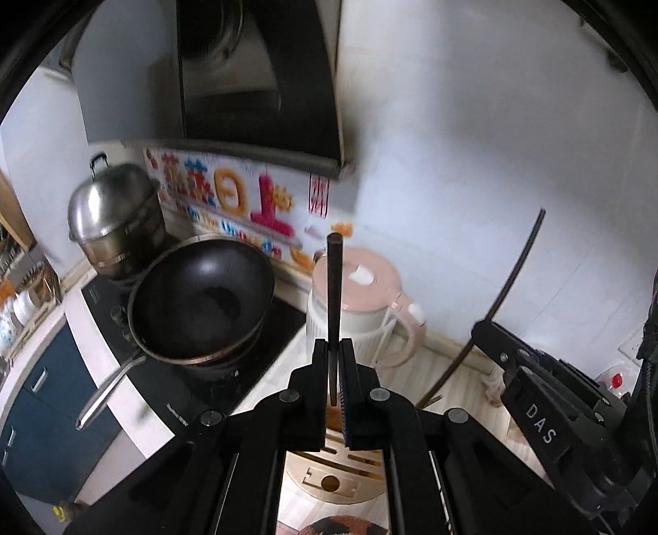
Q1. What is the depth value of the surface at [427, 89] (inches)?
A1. The depth is 9.4 in.

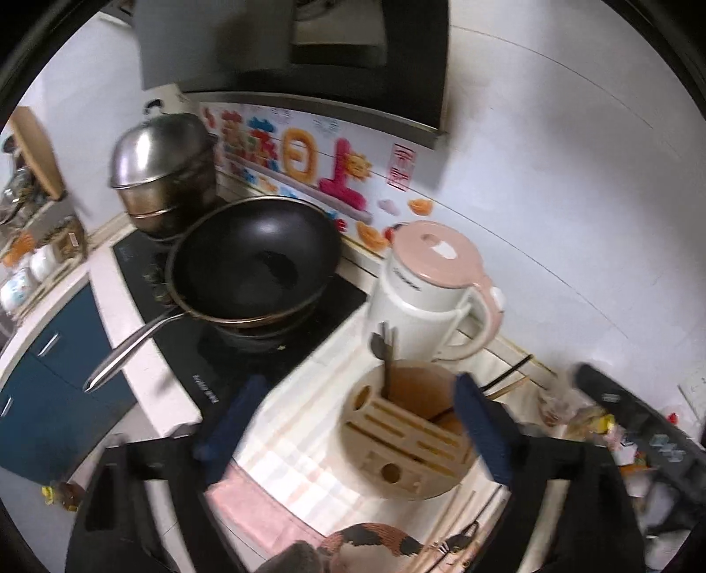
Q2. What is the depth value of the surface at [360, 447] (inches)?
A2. The depth is 8.4 in.

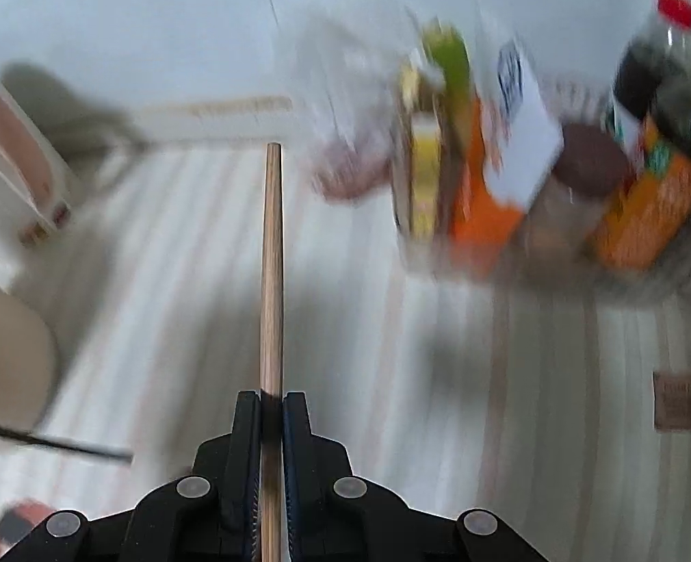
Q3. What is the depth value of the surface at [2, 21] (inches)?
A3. The depth is 10.8 in.

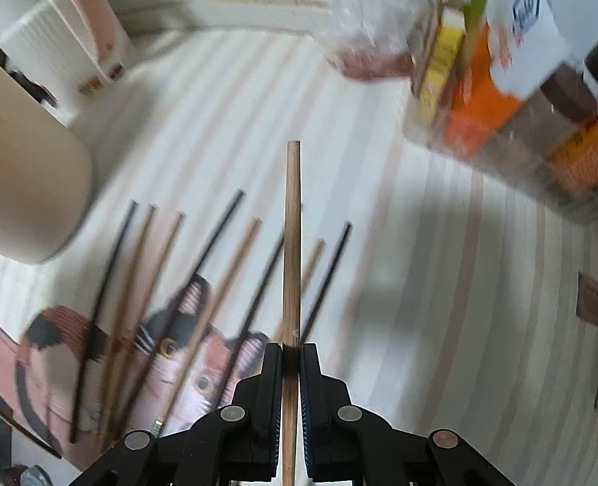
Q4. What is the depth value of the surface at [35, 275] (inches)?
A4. The depth is 10.6 in.

